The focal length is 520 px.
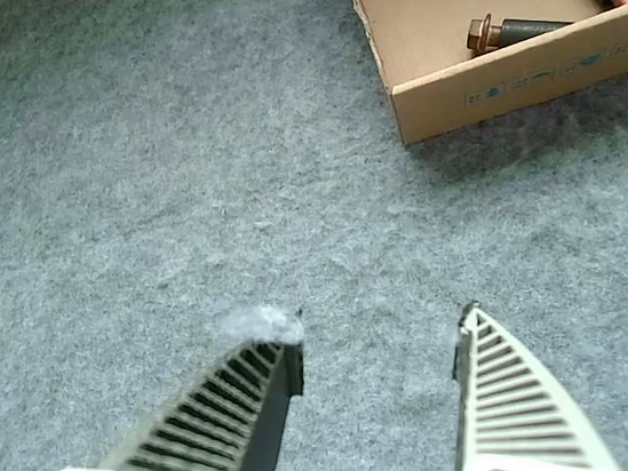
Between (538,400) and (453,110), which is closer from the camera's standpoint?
(538,400)

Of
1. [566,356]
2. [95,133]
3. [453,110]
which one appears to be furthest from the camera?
[95,133]

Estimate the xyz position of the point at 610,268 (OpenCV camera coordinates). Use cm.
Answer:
(13.2, 1.5, 22.8)

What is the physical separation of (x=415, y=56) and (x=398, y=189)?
0.255 feet

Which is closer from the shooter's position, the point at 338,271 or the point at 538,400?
the point at 538,400

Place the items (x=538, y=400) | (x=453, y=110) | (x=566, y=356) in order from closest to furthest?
(x=538, y=400), (x=566, y=356), (x=453, y=110)

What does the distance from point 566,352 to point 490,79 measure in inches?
4.93

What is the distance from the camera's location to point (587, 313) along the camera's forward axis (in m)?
0.225

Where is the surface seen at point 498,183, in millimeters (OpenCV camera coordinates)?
(91, -26, 254)

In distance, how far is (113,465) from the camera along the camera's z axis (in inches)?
3.22

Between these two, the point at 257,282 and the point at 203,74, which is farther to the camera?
the point at 203,74

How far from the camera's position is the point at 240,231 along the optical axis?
28.8cm

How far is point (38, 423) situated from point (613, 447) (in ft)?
0.948

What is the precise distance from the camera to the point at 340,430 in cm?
24.1

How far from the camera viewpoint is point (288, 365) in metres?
0.118

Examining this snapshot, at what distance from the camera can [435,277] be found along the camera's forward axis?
0.249 m

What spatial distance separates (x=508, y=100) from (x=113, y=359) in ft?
0.812

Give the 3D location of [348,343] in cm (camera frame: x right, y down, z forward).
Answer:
(1.7, 5.3, 25.2)

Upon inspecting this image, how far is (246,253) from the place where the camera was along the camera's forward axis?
0.928 ft

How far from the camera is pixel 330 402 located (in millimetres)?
246

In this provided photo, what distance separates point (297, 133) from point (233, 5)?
108 millimetres

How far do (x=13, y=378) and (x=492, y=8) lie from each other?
0.341 metres

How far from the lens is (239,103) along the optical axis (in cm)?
31.5
